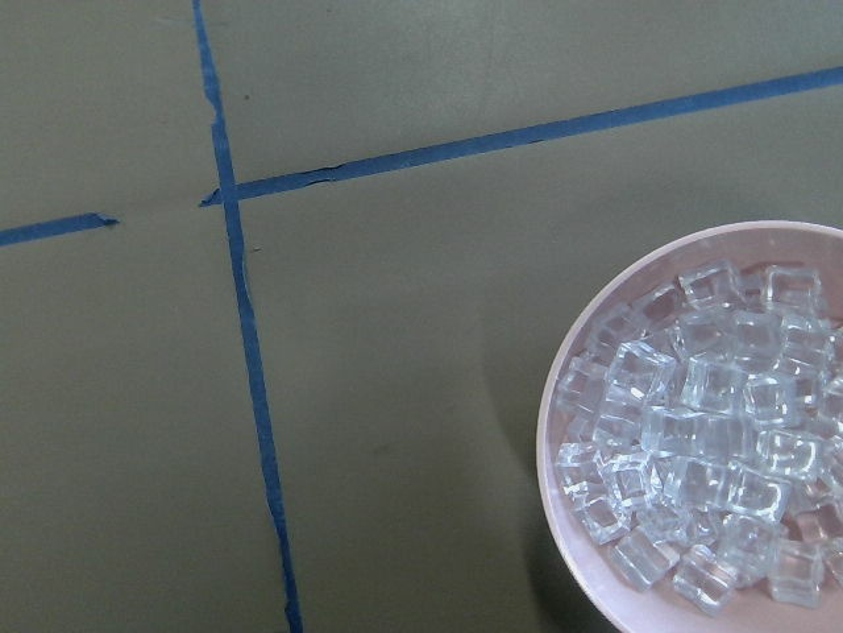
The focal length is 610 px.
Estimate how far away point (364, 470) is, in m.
0.37
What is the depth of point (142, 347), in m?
0.38
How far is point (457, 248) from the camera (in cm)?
36.9
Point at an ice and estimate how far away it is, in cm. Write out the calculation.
Pixel: (706, 580)
Edge pixels: (680, 561), (731, 598)
Span in the image = √((731 - 680)² + (598 - 561)²) = 63 px
Real span ≈ 3.1 cm
Depth = focal length × real span / span in the image = 610 × 3.1 / 63 = 30.0 cm
